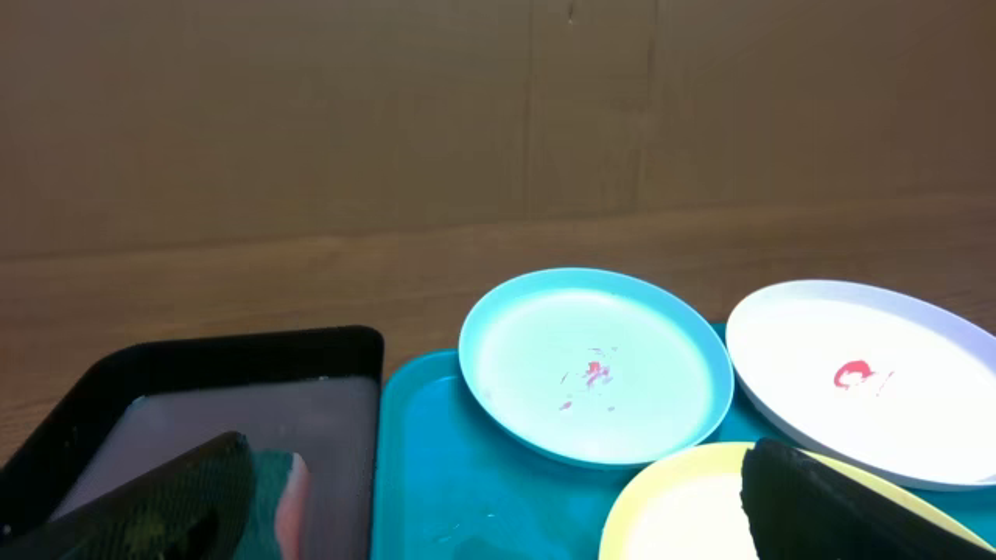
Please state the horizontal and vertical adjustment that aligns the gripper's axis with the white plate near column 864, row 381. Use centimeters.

25.2 centimeters to the right and 14.1 centimeters down

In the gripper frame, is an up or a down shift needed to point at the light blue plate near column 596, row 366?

down

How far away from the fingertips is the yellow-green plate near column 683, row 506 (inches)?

8.4 inches

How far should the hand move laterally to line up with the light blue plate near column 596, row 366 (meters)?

0.069 meters to the right

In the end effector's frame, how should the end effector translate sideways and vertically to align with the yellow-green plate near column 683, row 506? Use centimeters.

9.8 centimeters to the right and 15.1 centimeters down

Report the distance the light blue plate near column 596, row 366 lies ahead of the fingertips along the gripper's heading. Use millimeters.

226 millimeters

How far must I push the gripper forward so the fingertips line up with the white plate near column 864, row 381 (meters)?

0.209 meters

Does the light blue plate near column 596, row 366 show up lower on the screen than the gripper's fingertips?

no

